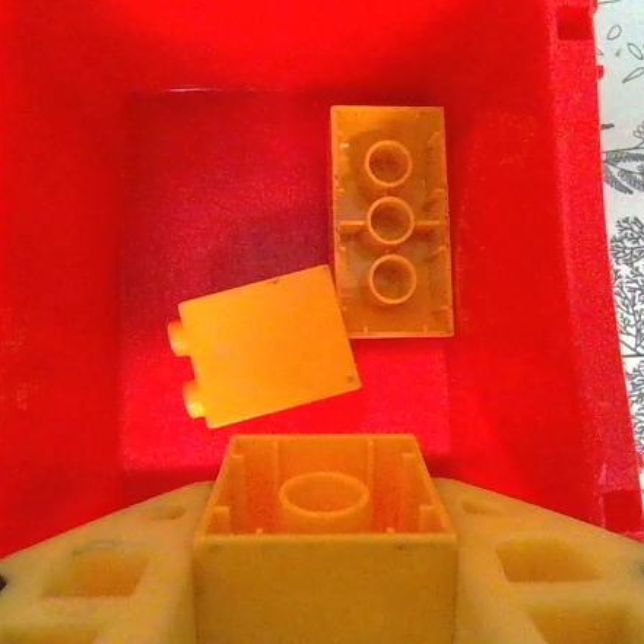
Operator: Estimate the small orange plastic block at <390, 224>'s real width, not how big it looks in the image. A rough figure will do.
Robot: approximately 32 millimeters
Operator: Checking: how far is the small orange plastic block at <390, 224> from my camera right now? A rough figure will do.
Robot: approximately 156 millimeters
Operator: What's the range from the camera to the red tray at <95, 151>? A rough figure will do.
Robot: approximately 149 millimeters
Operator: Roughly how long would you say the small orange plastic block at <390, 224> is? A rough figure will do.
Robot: approximately 64 millimeters
